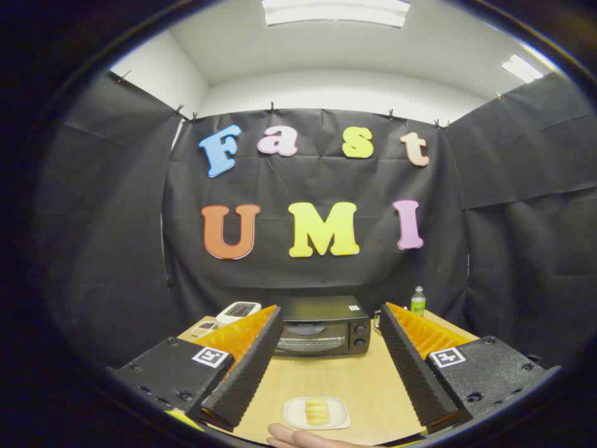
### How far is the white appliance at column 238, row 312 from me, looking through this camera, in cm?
~63 centimetres

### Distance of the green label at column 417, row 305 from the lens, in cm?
~62 centimetres

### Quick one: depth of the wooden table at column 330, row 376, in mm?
~414 millimetres

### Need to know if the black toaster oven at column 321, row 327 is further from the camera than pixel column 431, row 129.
nope

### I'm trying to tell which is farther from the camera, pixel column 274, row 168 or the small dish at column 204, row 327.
pixel column 274, row 168

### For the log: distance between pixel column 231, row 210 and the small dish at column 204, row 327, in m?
~0.66 metres

